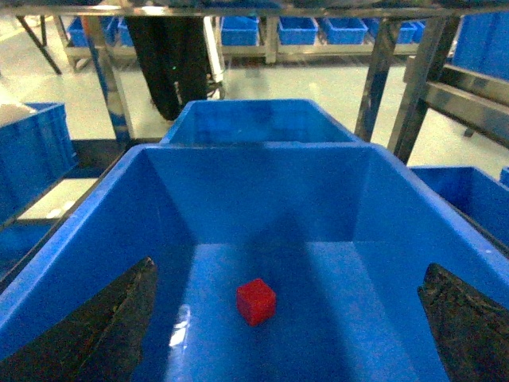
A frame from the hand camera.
Q: The distance from the gripper fingertips to the block seen at <256, 301> is what? Give it in inches. Round it. Just the number.
A: 12
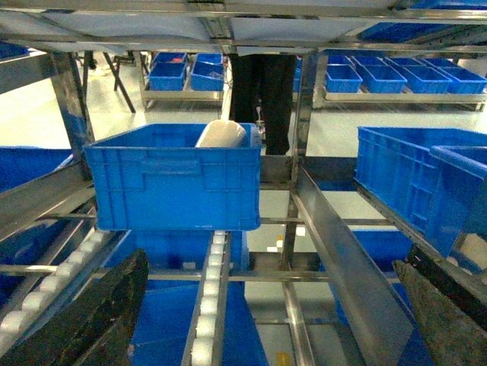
Q: The distance from the gripper fingertips to the roller track seen at <214, 306> is what? Give it in inches. Round it. Just the number.
A: 13
